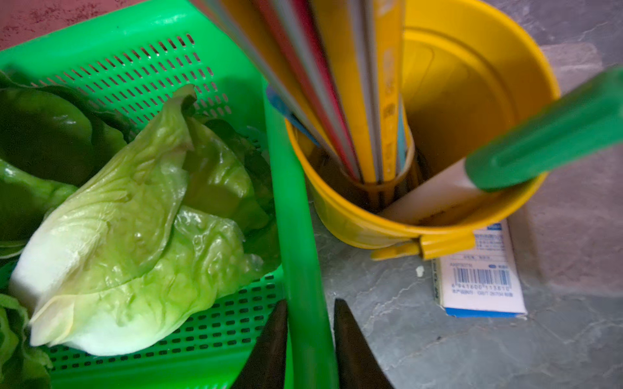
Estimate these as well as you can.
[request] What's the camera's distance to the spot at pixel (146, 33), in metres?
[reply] 0.136 metres
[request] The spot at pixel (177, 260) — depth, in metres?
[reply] 0.120 metres
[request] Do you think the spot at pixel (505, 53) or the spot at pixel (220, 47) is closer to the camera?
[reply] the spot at pixel (505, 53)
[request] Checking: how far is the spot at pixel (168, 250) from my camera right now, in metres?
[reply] 0.119 metres
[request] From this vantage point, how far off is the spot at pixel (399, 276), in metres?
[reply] 0.167 metres
